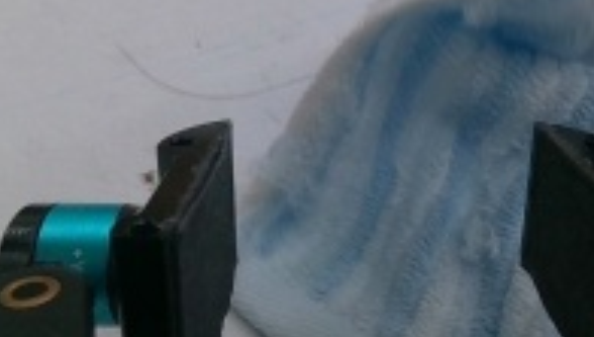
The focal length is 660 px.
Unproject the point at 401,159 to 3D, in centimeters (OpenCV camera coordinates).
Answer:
(2.3, -0.2, 14.6)

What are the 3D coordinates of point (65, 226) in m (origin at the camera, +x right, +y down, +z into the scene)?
(-0.027, 0.007, 0.079)

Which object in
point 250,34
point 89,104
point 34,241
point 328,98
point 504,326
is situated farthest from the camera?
point 250,34

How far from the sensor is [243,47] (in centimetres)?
21.3

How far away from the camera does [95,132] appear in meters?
0.18

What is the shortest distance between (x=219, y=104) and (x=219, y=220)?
10.4 cm

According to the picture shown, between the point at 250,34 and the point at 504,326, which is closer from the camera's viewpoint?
the point at 504,326

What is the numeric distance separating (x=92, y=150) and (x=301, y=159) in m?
0.06

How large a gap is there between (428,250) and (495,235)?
0.050 ft

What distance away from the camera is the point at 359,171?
0.486 feet

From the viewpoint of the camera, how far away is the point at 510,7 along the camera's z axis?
0.14 meters

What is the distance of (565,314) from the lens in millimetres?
89

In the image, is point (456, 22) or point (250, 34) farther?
point (250, 34)

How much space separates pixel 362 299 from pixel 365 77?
4.9 cm

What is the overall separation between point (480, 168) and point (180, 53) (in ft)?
0.36

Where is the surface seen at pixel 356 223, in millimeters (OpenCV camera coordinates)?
(13, 12, 146)

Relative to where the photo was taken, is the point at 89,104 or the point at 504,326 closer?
the point at 504,326

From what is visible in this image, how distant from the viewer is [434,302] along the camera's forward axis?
13.7cm

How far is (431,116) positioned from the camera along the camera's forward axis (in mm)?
144

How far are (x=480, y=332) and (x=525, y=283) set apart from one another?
0.01m

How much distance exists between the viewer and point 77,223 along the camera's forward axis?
0.08 m

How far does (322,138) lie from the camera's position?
152 millimetres

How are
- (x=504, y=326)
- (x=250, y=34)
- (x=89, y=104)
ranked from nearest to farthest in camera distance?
(x=504, y=326)
(x=89, y=104)
(x=250, y=34)
